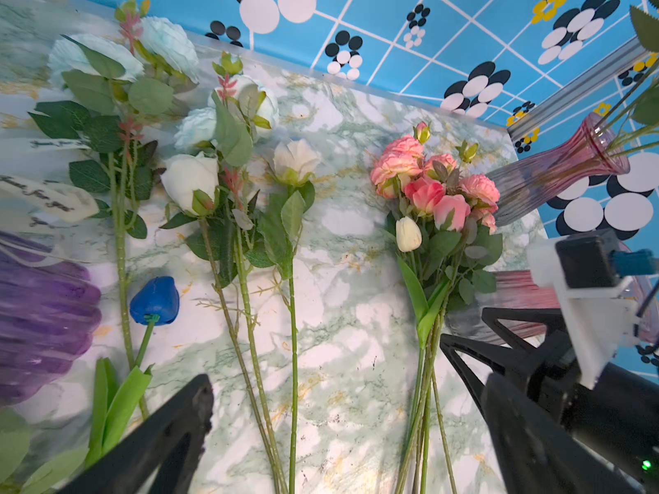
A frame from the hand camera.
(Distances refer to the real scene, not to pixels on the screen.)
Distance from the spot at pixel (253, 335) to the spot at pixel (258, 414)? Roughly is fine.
7 centimetres
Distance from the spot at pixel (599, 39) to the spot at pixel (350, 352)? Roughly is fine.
76 centimetres
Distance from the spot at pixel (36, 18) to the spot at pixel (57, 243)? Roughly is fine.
25 centimetres
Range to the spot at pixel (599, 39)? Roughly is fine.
52 centimetres
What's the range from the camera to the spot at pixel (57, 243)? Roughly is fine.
26 centimetres
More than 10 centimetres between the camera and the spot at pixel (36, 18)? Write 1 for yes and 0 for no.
1
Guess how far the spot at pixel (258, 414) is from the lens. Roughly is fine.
28 centimetres
